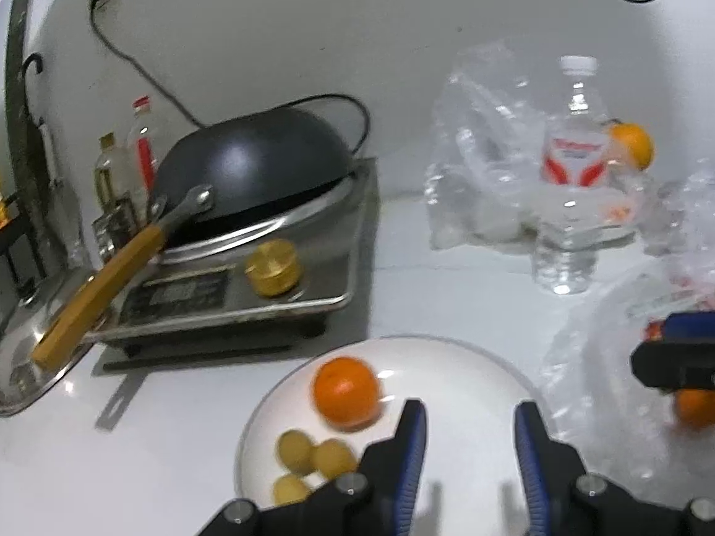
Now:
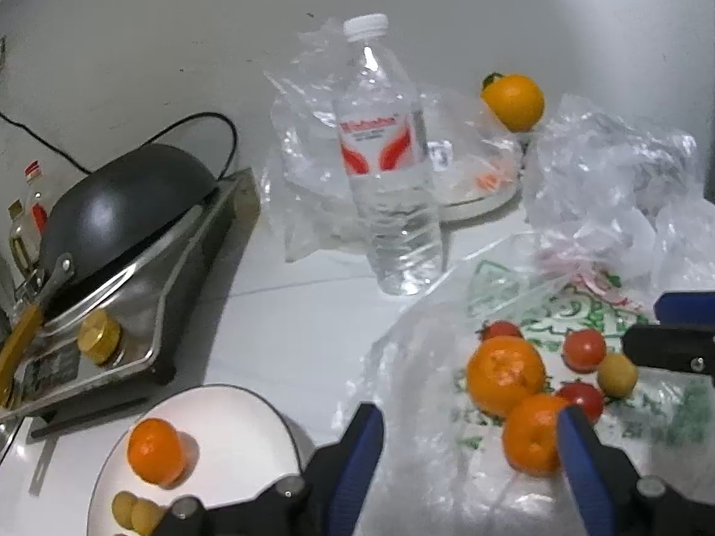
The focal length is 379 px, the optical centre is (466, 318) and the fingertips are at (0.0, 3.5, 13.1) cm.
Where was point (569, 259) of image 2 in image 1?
[704, 282]
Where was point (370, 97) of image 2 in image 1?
[577, 124]
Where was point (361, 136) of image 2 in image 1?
[569, 154]
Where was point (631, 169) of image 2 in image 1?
out of view
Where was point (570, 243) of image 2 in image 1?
[706, 270]
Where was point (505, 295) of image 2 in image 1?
[654, 304]
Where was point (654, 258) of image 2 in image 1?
out of view
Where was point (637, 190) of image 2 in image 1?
out of view
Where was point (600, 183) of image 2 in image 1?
out of view
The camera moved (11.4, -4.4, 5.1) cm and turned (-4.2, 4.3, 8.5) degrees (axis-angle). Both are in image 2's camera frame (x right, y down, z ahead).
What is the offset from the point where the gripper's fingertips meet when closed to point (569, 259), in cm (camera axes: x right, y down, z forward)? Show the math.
Same point in image 1: (704, 282)
Lens distortion: too large to triangulate
Depth by eye ≈ 24.5 cm
Right of the camera ≈ 6.9 cm
Down from the camera ≈ -4.0 cm
From the fingertips = (right, down, depth) - fingertips = (6.9, -4.0, 24.5) - (0.0, 3.5, 13.1) = (6.9, -7.5, 11.4) cm
Between the fingers? no
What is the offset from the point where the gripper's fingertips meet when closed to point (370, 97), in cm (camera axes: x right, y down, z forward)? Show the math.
Same point in image 1: (577, 124)
Lens distortion: too large to triangulate
Depth by eye ≈ 21.9 cm
Right of the camera ≈ -6.5 cm
Down from the camera ≈ -14.9 cm
From the fingertips = (right, down, depth) - fingertips = (-6.5, -14.9, 21.9) - (0.0, 3.5, 13.1) = (-6.5, -18.4, 8.8) cm
Between the fingers? no
